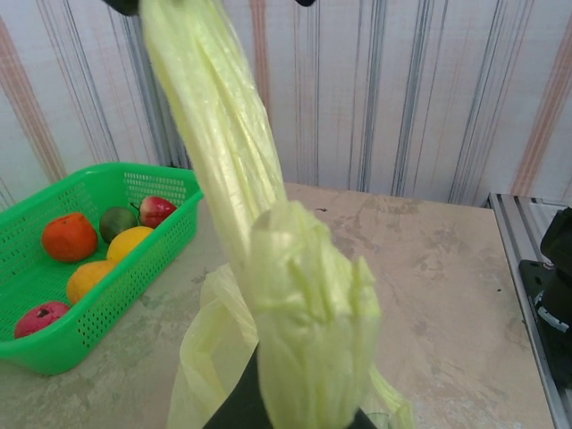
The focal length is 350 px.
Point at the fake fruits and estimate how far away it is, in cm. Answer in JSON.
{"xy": [70, 237], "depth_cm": 52.5}
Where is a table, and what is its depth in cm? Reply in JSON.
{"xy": [429, 268], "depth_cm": 51.8}
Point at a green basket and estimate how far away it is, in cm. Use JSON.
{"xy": [152, 255], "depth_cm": 48.1}
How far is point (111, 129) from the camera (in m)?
0.71
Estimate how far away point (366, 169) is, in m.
0.75
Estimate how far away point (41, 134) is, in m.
0.58
